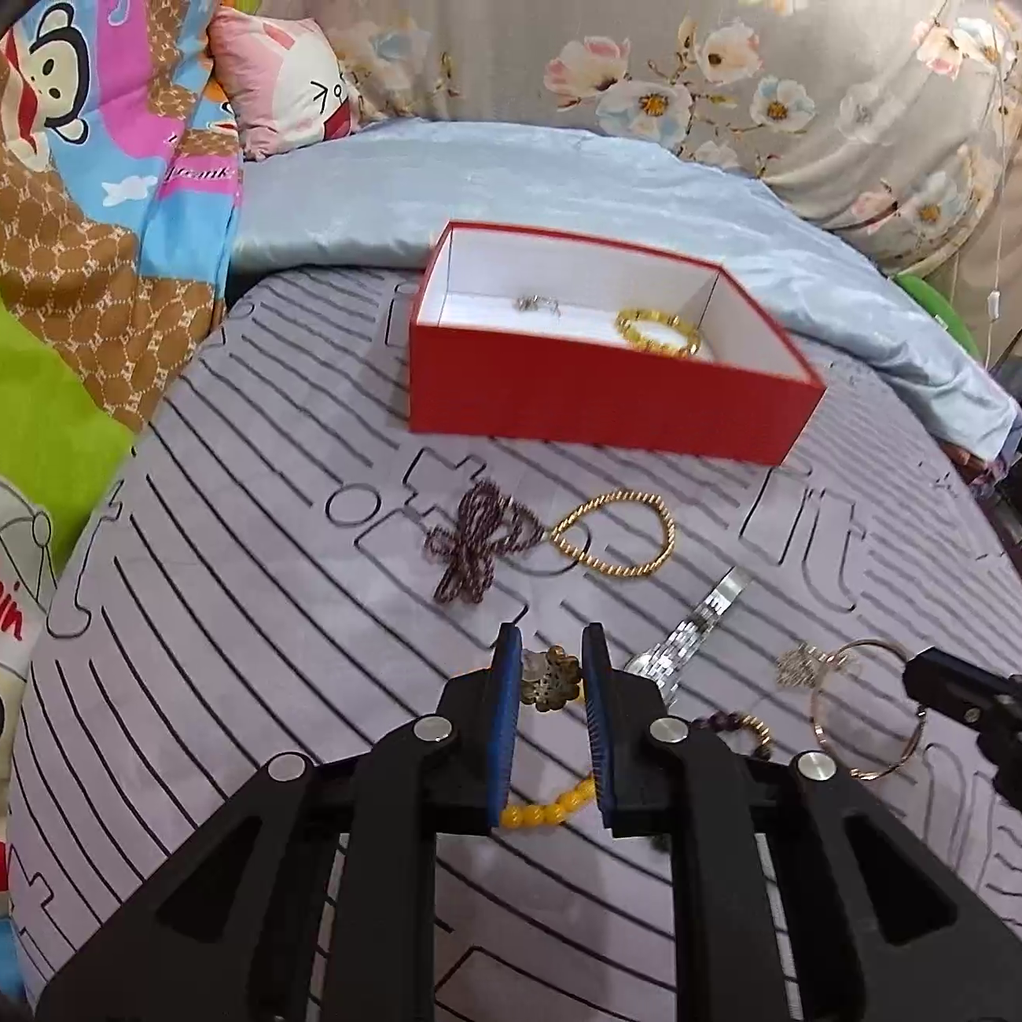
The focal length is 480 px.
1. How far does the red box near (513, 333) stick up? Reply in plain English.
The red box near (513, 333) stands 6.4 centimetres high.
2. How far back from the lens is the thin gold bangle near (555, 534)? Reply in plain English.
The z-distance from the camera to the thin gold bangle near (555, 534) is 22.0 centimetres.
